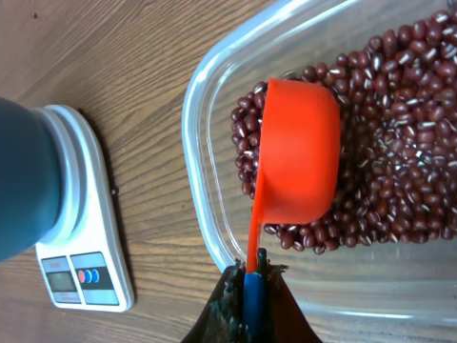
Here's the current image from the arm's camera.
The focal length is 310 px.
Operator: What is the current distance between the fingertips and the white scale at 80,257? Measure in cm. Return JSON.
Robot: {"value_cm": 29.0}
Operator: How far should the hand move laterally to line up with the blue bowl at 9,162? Measure in cm. Return JSON. Positive means left.
Robot: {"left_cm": 19.6}
Operator: Are my finger tips less than 3 cm off from the orange scoop at 300,124? Return JSON.
Robot: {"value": false}
Operator: 30 cm forward along the gripper axis — would that still leave it short of the blue bowl at 9,162? Return JSON.
Robot: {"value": false}
